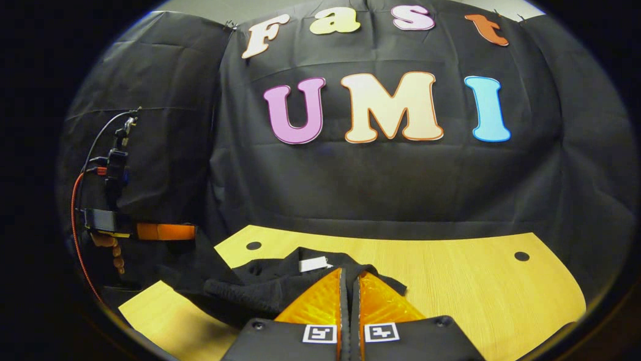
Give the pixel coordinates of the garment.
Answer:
(250, 288)

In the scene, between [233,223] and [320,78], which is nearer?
[320,78]

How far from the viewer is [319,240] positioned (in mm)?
616

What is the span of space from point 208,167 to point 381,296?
1.040 metres

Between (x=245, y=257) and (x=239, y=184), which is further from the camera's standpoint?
(x=239, y=184)

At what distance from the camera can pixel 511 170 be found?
1.697 feet

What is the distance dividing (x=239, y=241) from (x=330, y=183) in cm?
43.0

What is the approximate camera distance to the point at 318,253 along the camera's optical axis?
1.700ft

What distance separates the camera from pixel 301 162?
0.824 m

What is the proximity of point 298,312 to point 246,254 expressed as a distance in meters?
0.554

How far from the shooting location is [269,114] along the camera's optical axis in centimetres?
82.2

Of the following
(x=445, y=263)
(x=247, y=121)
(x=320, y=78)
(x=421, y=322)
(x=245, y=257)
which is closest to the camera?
(x=421, y=322)

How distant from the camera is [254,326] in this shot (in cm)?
5.9

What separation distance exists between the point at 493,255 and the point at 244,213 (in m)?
1.082

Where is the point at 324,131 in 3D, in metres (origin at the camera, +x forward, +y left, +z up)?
(0.764, -0.014, 0.217)

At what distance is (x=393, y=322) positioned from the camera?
64 millimetres

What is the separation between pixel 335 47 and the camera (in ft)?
2.208

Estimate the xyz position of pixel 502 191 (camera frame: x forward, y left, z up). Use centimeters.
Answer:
(55.2, -71.4, -2.5)
